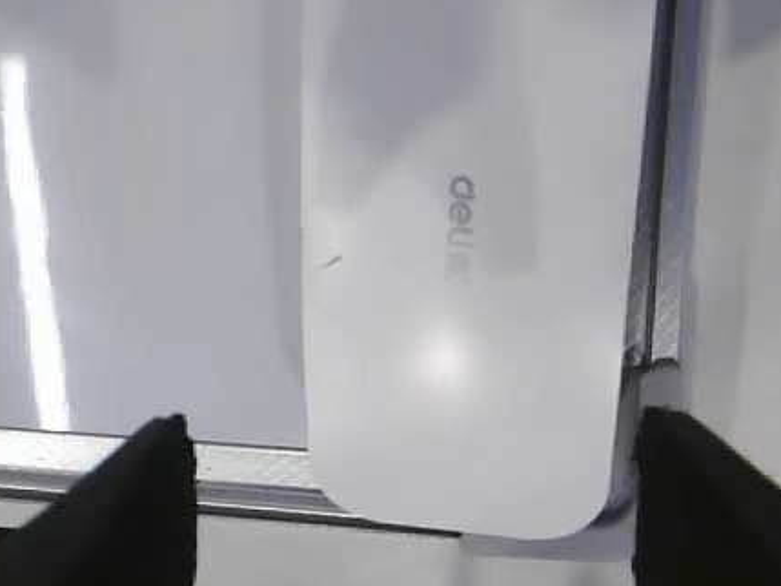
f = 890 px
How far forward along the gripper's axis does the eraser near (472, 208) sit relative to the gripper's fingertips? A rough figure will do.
approximately 2 inches
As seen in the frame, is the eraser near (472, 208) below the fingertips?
no
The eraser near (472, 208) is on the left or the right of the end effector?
right
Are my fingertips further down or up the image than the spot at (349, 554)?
up
